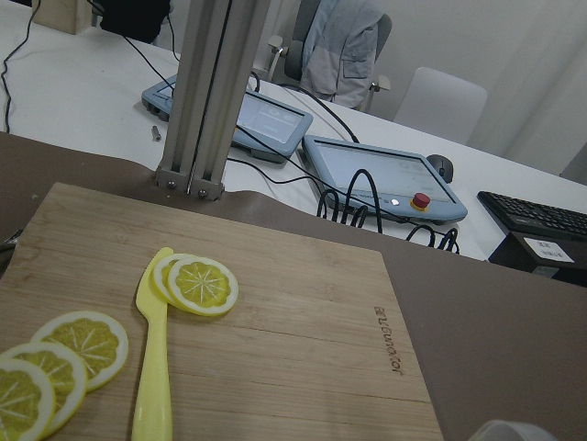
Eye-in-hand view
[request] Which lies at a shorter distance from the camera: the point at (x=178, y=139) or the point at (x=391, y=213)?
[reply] The point at (x=178, y=139).
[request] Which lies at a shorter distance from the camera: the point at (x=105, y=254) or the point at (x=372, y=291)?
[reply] The point at (x=105, y=254).
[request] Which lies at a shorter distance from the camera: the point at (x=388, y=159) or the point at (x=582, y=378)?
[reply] The point at (x=582, y=378).
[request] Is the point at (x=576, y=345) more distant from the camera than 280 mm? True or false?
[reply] True.
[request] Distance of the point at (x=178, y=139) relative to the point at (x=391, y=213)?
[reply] 384 mm.
